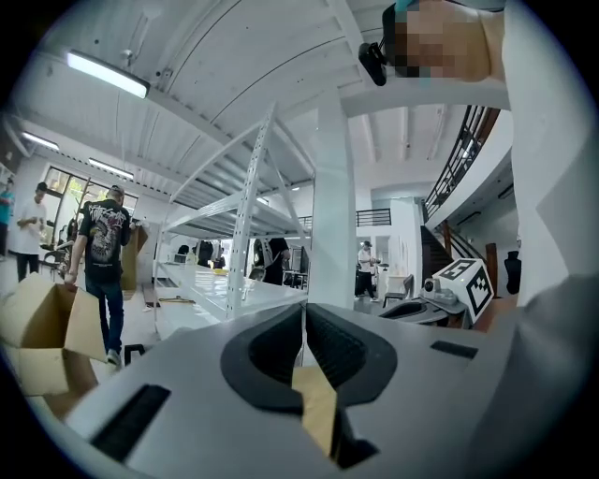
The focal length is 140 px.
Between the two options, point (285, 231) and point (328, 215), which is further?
point (285, 231)

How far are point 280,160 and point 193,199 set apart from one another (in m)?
1.389

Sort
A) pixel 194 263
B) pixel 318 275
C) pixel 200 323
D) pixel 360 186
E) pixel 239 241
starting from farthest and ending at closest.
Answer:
pixel 360 186 > pixel 194 263 > pixel 200 323 > pixel 318 275 > pixel 239 241

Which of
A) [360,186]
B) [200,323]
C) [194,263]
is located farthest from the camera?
[360,186]

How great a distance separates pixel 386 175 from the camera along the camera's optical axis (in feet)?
20.550

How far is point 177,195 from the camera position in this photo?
1409mm

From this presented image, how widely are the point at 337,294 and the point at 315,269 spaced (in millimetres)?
185

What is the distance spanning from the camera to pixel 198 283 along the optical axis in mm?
756

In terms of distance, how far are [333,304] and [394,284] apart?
281.6 cm

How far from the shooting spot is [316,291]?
2.548 ft

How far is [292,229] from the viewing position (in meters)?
1.062

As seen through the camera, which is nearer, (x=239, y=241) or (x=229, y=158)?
(x=239, y=241)

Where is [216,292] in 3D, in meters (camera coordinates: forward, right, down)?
(0.640, -0.445, 0.299)

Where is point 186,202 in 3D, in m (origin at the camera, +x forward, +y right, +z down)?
(1.611, -1.600, -0.453)

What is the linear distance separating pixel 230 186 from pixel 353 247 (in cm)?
123.8

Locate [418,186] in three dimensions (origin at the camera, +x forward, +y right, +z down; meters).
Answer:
(5.697, 5.880, -2.449)

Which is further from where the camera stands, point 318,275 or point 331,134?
point 331,134

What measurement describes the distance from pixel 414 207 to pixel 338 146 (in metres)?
2.417

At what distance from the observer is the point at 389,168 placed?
612.5cm

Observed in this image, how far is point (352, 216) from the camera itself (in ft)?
2.775

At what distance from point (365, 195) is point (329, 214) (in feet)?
23.816

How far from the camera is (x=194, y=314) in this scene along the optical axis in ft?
3.449

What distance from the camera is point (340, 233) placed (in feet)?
2.579
